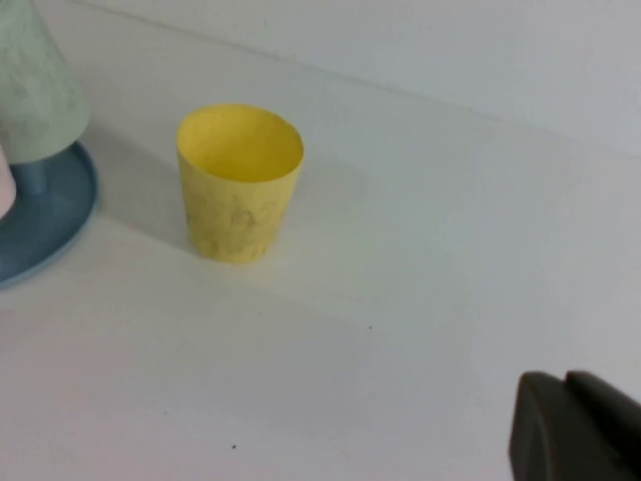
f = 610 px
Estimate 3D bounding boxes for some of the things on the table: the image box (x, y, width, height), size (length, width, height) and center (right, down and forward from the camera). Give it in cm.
1. yellow cup: [177, 104, 126, 160], [7.3, 7.2, 8.4], [-5.4, -3.0, 38.9] cm

